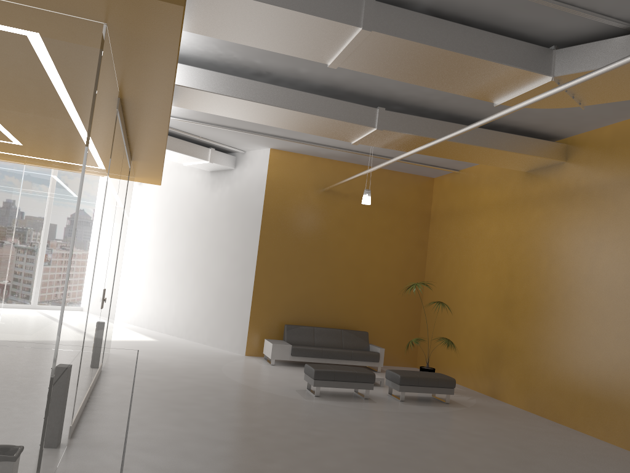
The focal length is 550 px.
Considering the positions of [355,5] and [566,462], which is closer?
[355,5]

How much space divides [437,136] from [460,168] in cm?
385

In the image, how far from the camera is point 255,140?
1142 centimetres

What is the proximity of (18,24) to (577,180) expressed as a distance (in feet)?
25.8

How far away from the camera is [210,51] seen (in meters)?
7.04

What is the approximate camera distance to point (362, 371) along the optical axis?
8472 mm

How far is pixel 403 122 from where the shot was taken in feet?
26.4

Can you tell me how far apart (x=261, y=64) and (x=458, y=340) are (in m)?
6.93

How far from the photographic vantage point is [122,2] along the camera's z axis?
11.1 feet

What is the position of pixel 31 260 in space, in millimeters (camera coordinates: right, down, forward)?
(-1822, 156, 3502)

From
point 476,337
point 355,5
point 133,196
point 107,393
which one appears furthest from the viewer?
point 133,196

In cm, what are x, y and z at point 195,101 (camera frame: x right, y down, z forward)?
(-168, -191, 770)

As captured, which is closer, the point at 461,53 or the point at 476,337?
the point at 461,53

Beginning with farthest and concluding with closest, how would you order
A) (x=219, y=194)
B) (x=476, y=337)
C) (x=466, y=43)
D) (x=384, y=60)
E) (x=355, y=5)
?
1. (x=219, y=194)
2. (x=476, y=337)
3. (x=384, y=60)
4. (x=466, y=43)
5. (x=355, y=5)

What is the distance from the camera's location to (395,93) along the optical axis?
25.6 feet

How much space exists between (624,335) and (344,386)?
13.0ft

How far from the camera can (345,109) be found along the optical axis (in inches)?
307

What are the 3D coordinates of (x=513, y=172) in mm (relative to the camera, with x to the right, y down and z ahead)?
(3692, -1185, 10152)

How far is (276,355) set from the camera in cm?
1071

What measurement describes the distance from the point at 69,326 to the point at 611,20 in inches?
215

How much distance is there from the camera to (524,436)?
7.18 meters

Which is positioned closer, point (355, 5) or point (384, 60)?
point (355, 5)

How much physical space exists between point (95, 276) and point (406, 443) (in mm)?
3876
